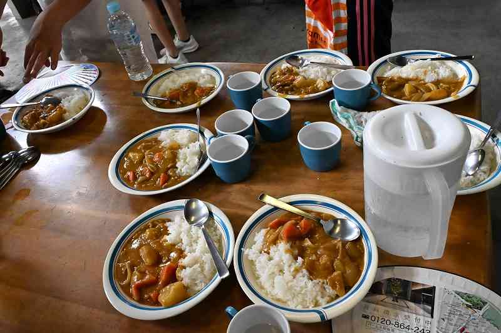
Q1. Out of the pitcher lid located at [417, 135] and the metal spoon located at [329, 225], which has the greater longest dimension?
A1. the metal spoon

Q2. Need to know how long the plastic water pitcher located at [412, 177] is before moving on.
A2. 21.0 cm

